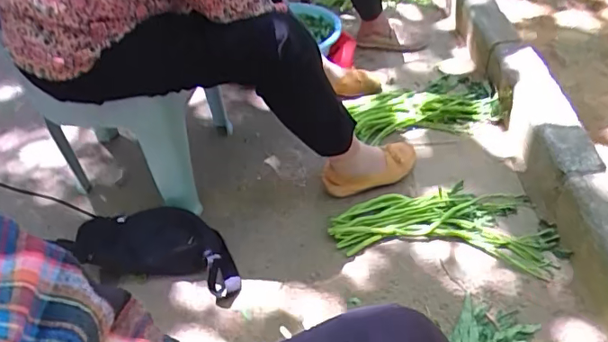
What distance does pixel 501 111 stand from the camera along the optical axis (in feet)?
4.27

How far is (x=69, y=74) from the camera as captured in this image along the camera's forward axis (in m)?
0.83

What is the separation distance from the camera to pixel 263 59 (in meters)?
0.87

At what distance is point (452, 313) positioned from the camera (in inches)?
37.06

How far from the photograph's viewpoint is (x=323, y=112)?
3.165 feet

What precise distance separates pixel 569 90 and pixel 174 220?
110.7 cm

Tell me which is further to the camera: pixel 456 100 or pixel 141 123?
pixel 456 100

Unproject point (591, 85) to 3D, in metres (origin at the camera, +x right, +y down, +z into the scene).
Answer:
(0.781, -0.231, 1.373)

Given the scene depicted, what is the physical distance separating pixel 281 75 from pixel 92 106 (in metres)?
0.34

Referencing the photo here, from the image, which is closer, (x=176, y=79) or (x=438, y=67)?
(x=176, y=79)

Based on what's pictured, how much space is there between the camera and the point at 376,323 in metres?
0.40

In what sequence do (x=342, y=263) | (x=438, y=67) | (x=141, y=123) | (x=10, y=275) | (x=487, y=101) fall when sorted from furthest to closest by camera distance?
1. (x=438, y=67)
2. (x=487, y=101)
3. (x=342, y=263)
4. (x=141, y=123)
5. (x=10, y=275)

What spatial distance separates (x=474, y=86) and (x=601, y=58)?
44.3 centimetres

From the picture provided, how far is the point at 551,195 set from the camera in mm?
1100

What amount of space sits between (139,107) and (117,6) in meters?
0.18

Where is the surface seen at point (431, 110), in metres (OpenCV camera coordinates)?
(0.331, -0.158, 1.315)

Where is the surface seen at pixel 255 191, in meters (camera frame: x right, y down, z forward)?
(-0.109, 0.046, 1.145)

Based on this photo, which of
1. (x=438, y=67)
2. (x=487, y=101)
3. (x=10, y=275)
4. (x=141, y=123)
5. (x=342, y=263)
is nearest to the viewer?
(x=10, y=275)

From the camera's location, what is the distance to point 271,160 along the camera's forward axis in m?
1.23

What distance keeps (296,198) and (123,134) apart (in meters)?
0.50

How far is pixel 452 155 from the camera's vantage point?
126.6cm

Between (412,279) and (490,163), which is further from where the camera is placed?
(490,163)

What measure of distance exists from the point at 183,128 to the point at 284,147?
1.122ft
